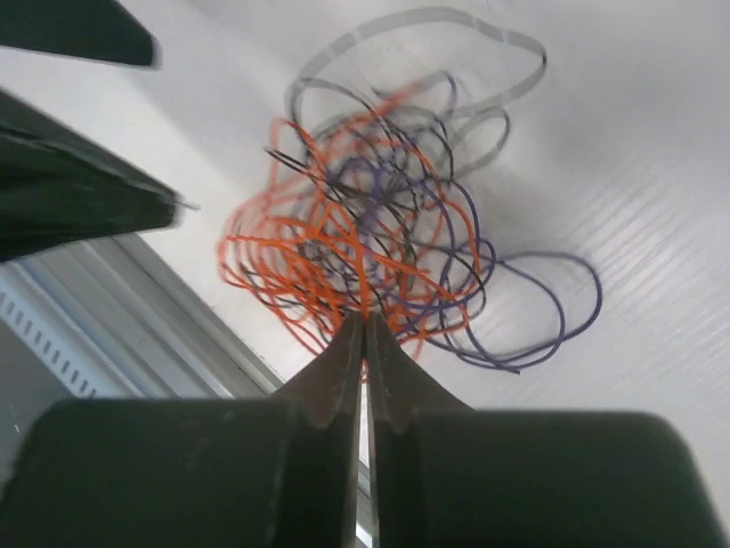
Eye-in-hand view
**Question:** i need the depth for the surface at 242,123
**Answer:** 245 mm.

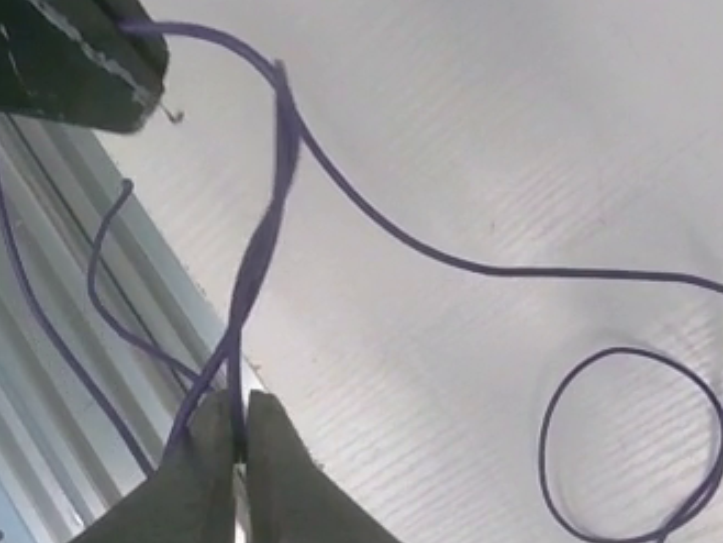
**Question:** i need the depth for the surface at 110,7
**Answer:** 120 mm.

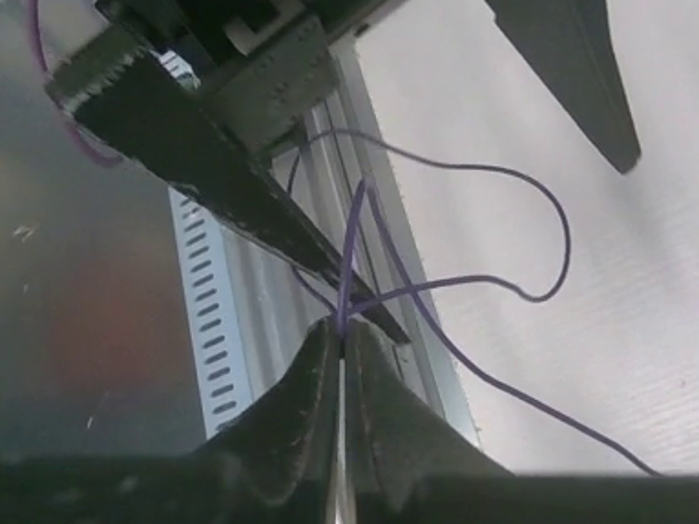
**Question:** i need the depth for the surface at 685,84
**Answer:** 373 mm.

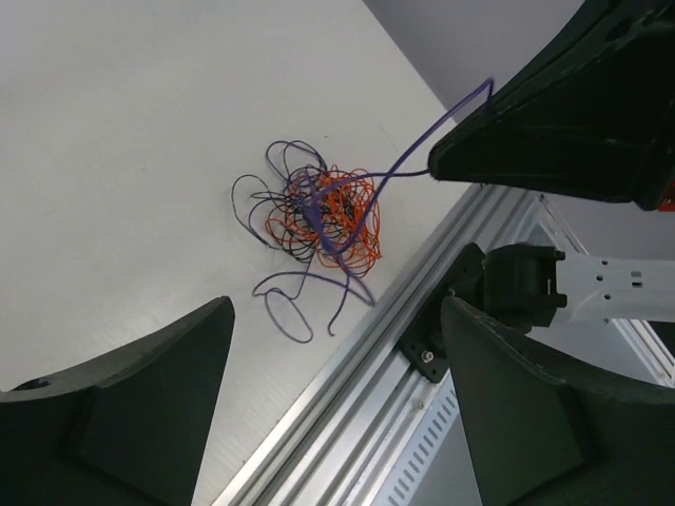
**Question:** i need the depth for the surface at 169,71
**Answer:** 422 mm.

